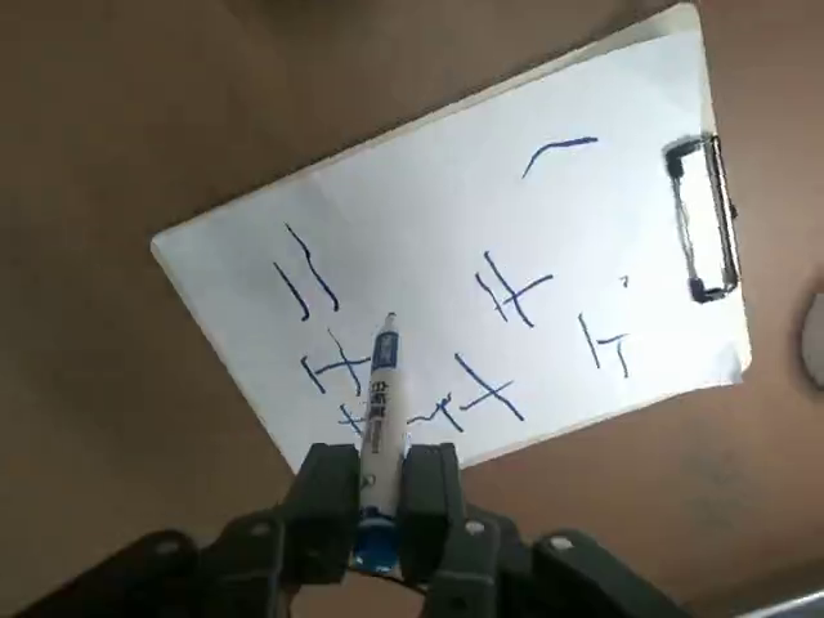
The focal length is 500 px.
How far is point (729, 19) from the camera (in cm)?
24.3
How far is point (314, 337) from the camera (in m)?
0.301
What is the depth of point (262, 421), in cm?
32.4
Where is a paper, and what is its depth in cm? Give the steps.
Pixel: (510, 224)
Edges: (222, 357), (675, 215)
Size in pixels = √((675 - 222)² + (357 - 215)²) = 475 px
Real size ≈ 27.8 cm
Depth = focal length · real size / size in pixels = 500 · 27.8 / 475 = 29.3 cm
